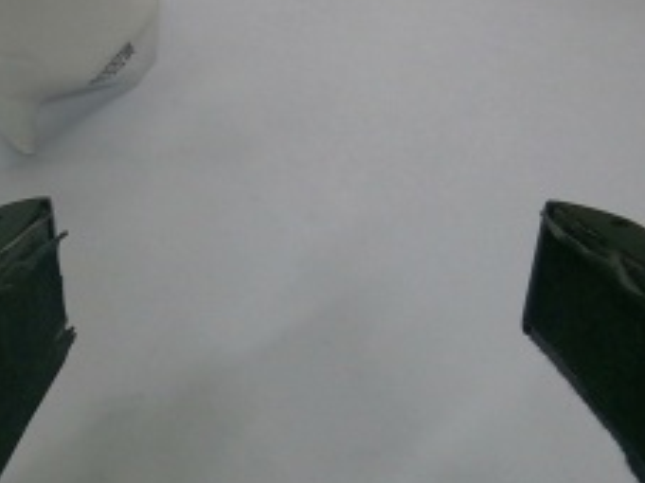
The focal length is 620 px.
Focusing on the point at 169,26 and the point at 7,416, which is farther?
the point at 169,26

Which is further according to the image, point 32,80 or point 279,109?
point 279,109

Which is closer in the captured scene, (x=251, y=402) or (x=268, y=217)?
(x=251, y=402)

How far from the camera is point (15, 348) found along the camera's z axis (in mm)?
77

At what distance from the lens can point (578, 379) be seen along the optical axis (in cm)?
9.3

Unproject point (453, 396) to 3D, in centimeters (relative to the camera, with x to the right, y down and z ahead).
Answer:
(3.2, 3.8, 15.6)

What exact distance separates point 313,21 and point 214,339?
13.4 centimetres

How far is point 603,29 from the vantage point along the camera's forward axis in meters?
0.270

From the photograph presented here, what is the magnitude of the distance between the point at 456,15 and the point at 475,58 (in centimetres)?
2.5

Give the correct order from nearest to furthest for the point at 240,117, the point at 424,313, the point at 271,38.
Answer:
the point at 424,313
the point at 240,117
the point at 271,38

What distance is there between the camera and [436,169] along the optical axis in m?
0.200

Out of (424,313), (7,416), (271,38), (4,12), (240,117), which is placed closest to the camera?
(7,416)

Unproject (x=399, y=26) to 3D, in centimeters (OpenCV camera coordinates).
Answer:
(2.8, -8.1, 23.9)

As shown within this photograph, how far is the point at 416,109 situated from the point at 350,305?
83mm

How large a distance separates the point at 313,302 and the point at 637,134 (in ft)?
0.480

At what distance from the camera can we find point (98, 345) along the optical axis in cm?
14.0

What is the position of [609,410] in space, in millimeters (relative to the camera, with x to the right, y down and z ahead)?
(38, 23, 87)

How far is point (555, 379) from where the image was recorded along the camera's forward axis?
166 mm

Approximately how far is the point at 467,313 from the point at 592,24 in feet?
0.542

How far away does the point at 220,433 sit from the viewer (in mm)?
136

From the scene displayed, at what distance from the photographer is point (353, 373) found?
0.153 m

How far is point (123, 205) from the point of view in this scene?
6.42 inches
